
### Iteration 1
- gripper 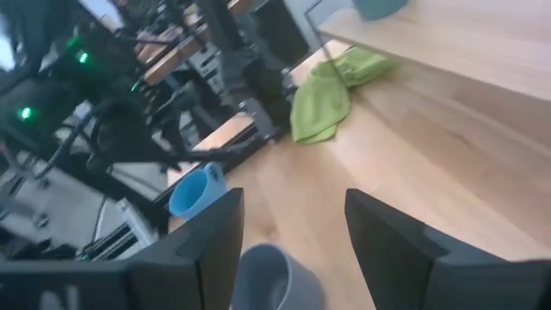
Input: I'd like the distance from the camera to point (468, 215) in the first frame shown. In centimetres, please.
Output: 31.2 centimetres.
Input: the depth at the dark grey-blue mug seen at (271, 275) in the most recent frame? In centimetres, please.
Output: 36.0 centimetres.

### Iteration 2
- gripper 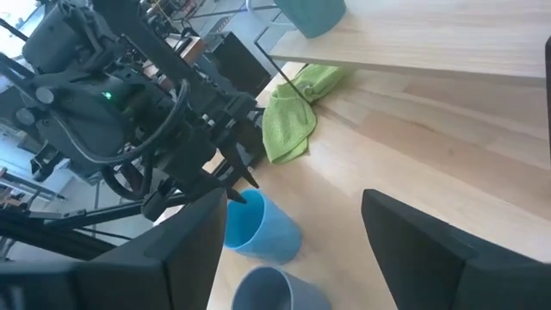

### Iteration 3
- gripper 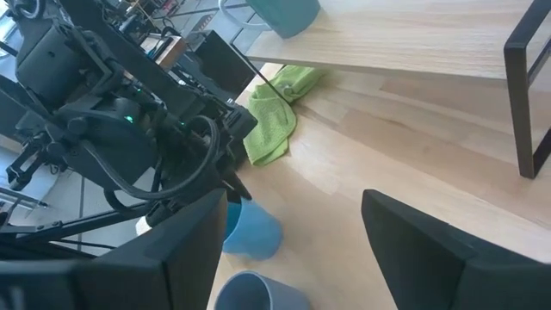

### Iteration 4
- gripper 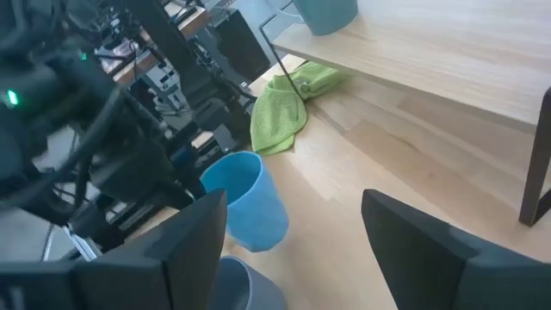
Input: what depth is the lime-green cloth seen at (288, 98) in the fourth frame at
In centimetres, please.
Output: 54.1 centimetres.
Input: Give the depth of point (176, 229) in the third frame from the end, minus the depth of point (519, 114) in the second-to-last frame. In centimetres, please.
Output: -13.7 centimetres.
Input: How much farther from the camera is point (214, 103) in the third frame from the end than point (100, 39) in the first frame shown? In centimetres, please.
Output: 18.3 centimetres.
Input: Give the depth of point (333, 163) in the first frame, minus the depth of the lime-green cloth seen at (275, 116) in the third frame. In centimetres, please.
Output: -7.8 centimetres.
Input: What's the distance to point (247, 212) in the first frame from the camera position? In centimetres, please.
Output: 50.6 centimetres.
